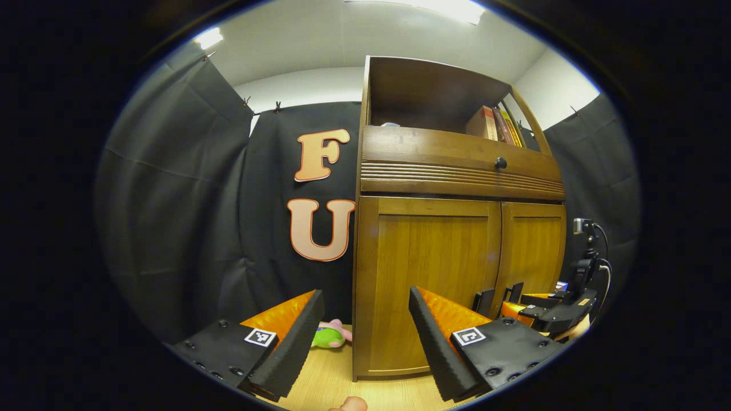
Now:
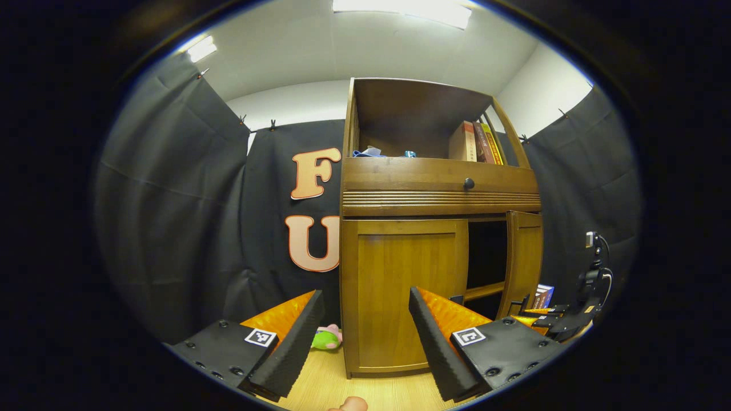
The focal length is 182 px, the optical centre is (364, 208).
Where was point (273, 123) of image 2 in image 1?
[278, 105]
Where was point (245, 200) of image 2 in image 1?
[245, 183]
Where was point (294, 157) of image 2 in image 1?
[300, 138]
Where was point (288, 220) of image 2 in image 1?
[290, 204]
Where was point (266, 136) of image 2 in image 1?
[270, 118]
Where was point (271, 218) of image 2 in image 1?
[272, 203]
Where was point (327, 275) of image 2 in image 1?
[332, 265]
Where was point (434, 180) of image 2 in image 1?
[465, 156]
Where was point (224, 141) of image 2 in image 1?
[226, 122]
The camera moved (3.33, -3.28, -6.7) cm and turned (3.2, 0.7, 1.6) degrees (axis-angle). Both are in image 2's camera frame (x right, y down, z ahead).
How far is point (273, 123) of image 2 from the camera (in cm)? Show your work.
Same point in image 1: (278, 105)
Lens distortion: too large to triangulate
Depth ~ 108.9 cm
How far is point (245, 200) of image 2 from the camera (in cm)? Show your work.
Same point in image 1: (245, 183)
Lens distortion: too large to triangulate
Depth ~ 84.5 cm
